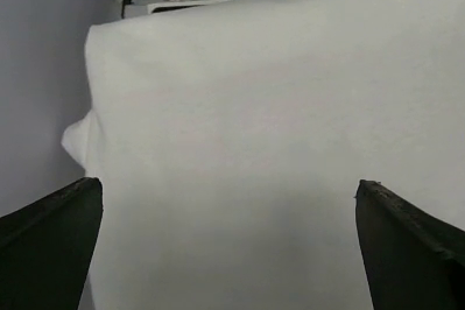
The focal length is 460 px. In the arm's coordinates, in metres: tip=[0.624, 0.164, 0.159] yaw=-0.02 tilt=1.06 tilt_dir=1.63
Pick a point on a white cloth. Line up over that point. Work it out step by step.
White cloth: pixel (442, 75)
Going straight down, the gripper lands at: (262, 199)
Error right in the image ≈ 0.095 m
Error up in the image ≈ 0.064 m
Image right, in the arm's axes = (cos(yaw), sin(yaw)) = (cos(-0.02), sin(-0.02)) = (1.000, -0.020)
Image up, in the arm's axes = (-sin(yaw), cos(yaw)) = (0.020, 1.000)
Move = error right × image right + error up × image up = 0.095 × (1.000, -0.020) + 0.064 × (0.020, 1.000) = (0.096, 0.062) m
New position = tip + move = (0.624, 0.164) + (0.096, 0.062) = (0.720, 0.226) m
Distance to move = √(0.096² + 0.062²) = 0.114 m
Lined up before moving (within 0.02 m)? 0.114 ≥ 0.02, so no
